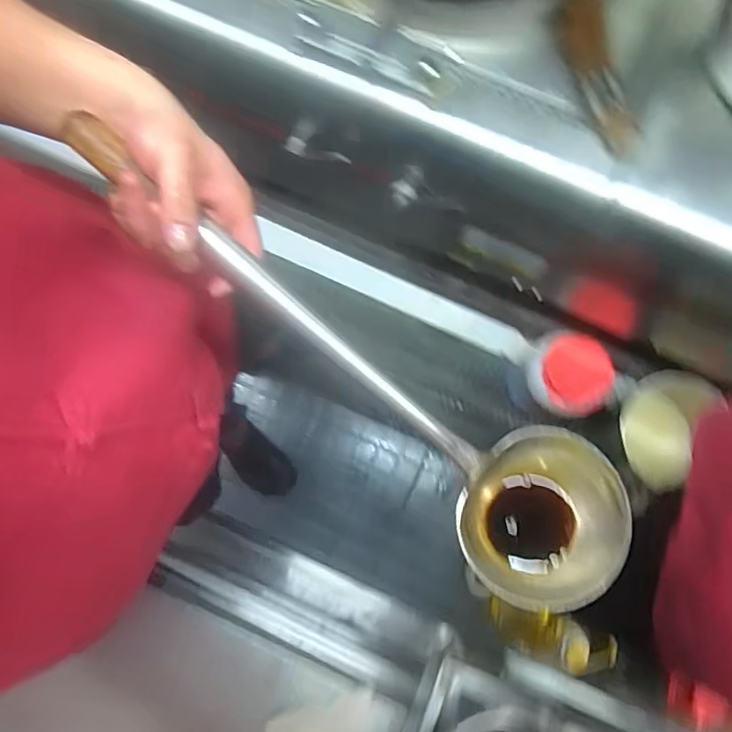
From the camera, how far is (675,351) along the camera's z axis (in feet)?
3.58

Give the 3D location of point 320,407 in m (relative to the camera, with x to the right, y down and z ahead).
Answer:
(-0.122, 0.113, 1.509)

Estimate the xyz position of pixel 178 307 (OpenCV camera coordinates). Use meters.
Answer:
(-0.153, -0.047, 0.458)

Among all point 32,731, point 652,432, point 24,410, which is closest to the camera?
point 24,410

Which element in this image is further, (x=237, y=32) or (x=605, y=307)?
(x=605, y=307)

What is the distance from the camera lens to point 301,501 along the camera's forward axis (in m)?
1.46

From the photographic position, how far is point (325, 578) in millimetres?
1198

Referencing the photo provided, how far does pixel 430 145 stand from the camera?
2.633 ft

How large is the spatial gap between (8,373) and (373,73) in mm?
625

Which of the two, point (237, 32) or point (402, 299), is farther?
point (402, 299)

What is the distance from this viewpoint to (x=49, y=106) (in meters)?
0.39

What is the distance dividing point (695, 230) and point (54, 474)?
76.8 cm

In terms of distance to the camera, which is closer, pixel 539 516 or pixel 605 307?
pixel 539 516

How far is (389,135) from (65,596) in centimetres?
72.8

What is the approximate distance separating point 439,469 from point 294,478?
37.9cm

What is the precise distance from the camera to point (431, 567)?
4.551 feet

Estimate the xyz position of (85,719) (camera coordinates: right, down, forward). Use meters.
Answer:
(-0.513, 0.647, 1.021)

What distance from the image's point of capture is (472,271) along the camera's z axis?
3.862 feet

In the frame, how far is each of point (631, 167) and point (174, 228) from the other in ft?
2.00

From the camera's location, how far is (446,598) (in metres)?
1.35

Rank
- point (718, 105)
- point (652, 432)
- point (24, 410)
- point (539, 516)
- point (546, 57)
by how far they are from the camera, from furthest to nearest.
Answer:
point (652, 432)
point (546, 57)
point (718, 105)
point (539, 516)
point (24, 410)

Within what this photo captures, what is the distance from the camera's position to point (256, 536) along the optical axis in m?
1.25

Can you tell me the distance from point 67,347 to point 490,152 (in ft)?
1.98
